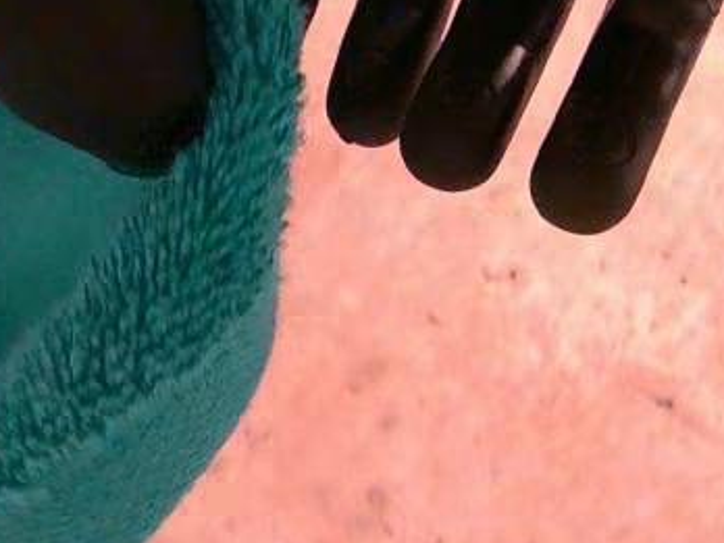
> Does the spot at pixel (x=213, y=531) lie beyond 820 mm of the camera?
No.
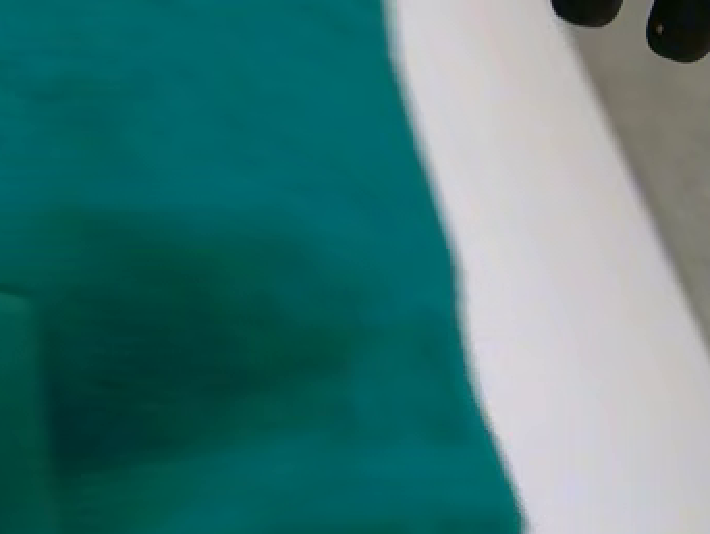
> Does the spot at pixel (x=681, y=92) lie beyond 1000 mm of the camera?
No.
